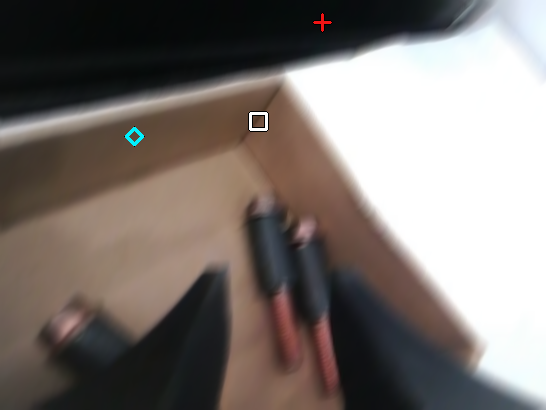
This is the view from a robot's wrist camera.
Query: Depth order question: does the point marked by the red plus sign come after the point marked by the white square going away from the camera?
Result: yes
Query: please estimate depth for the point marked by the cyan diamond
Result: 5.8 inches
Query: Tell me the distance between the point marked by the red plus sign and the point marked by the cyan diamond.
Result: 9.1 inches
